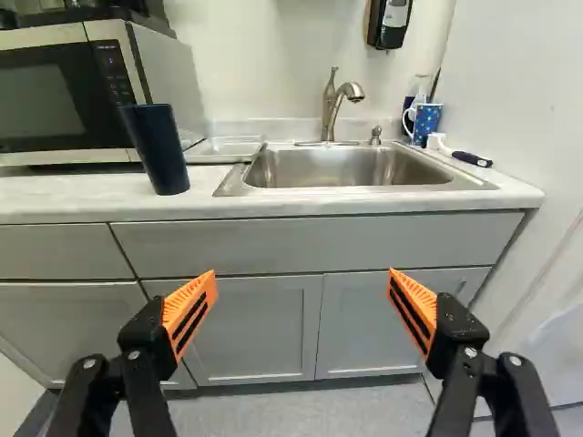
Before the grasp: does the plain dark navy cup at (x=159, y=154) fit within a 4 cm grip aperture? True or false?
False

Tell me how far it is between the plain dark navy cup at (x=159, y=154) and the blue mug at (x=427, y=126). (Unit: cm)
86.5 cm

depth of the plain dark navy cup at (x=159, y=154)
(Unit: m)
0.419 m

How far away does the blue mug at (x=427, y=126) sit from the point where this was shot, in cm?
79.5 cm

